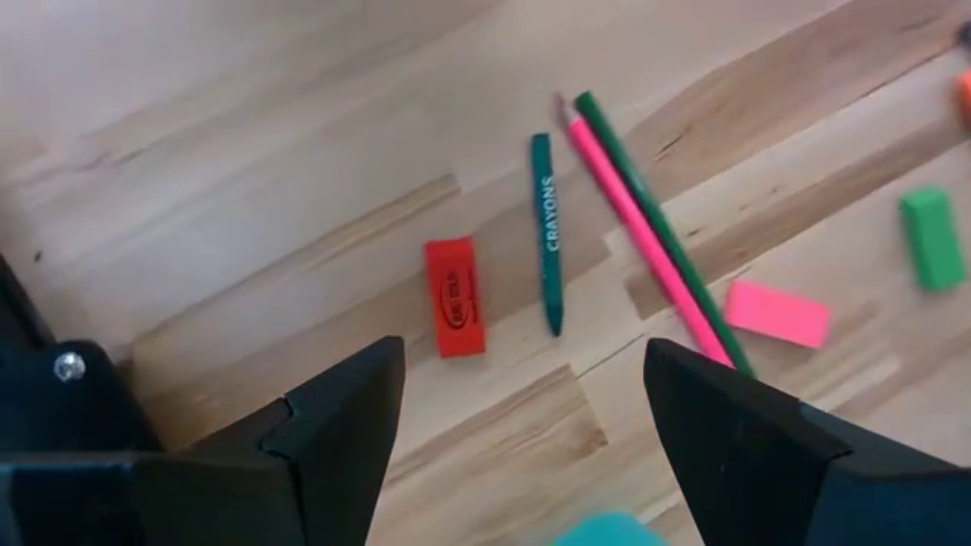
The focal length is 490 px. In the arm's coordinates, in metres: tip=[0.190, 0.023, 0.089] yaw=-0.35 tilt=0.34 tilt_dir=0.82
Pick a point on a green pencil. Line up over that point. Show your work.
Green pencil: at (677, 249)
Spot straight below the gripper: (480, 312)
Offset right in the image ≈ 0.092 m
Offset up in the image ≈ 0.027 m
Image right, in the arm's axes = (cos(yaw), sin(yaw)) = (cos(-0.35), sin(-0.35)) = (0.939, -0.343)
Image up, in the arm's axes = (-sin(yaw), cos(yaw)) = (0.343, 0.939)
Move = offset right × image right + offset up × image up = 0.092 × (0.939, -0.343) + 0.027 × (0.343, 0.939) = (0.096, -0.006) m
Target = tip + move = (0.190, 0.023) + (0.096, -0.006) = (0.286, 0.017) m
Distance to move = √(0.096² + (-0.006)²) = 0.096 m
Lined up before the move (within 0.02 m)? 0.096 ≥ 0.02, so no
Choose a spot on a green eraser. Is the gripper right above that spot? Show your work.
Green eraser: at (927, 240)
Spot straight below the gripper: (480, 312)
Offset right in the image ≈ 0.222 m
Offset up in the image ≈ 0.032 m
Image right, in the arm's axes = (cos(yaw), sin(yaw)) = (cos(-0.35), sin(-0.35)) = (0.939, -0.343)
Image up, in the arm's axes = (-sin(yaw), cos(yaw)) = (0.343, 0.939)
Move = offset right × image right + offset up × image up = 0.222 × (0.939, -0.343) + 0.032 × (0.343, 0.939) = (0.219, -0.046) m
Target = tip + move = (0.190, 0.023) + (0.219, -0.046) = (0.409, -0.023) m
Distance to move = √(0.219² + (-0.046)²) = 0.224 m
Lined up (within 0.02 m)? 0.224 ≥ 0.02, so no
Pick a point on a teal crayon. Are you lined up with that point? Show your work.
Teal crayon: at (548, 229)
Spot straight below the gripper: (480, 312)
Offset right in the image ≈ 0.030 m
Offset up in the image ≈ 0.037 m
Image right, in the arm's axes = (cos(yaw), sin(yaw)) = (cos(-0.35), sin(-0.35)) = (0.939, -0.343)
Image up, in the arm's axes = (-sin(yaw), cos(yaw)) = (0.343, 0.939)
Move = offset right × image right + offset up × image up = 0.030 × (0.939, -0.343) + 0.037 × (0.343, 0.939) = (0.041, 0.024) m
Target = tip + move = (0.190, 0.023) + (0.041, 0.024) = (0.231, 0.047) m
Distance to move = √(0.041² + 0.024²) = 0.048 m
Lined up (within 0.02 m)? 0.048 ≥ 0.02, so no
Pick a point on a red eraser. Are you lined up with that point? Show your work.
Red eraser: at (452, 298)
Spot straight below the gripper: (480, 312)
Offset right in the image ≈ -0.012 m
Offset up in the image ≈ 0.006 m
Image right, in the arm's axes = (cos(yaw), sin(yaw)) = (cos(-0.35), sin(-0.35)) = (0.939, -0.343)
Image up, in the arm's axes = (-sin(yaw), cos(yaw)) = (0.343, 0.939)
Move = offset right × image right + offset up × image up = -0.012 × (0.939, -0.343) + 0.006 × (0.343, 0.939) = (-0.009, 0.010) m
Target = tip + move = (0.190, 0.023) + (-0.009, 0.010) = (0.181, 0.033) m
Distance to move = √((-0.009)² + 0.010²) = 0.013 m
Lined up (within 0.02 m)? 0.013 < 0.02, so yes
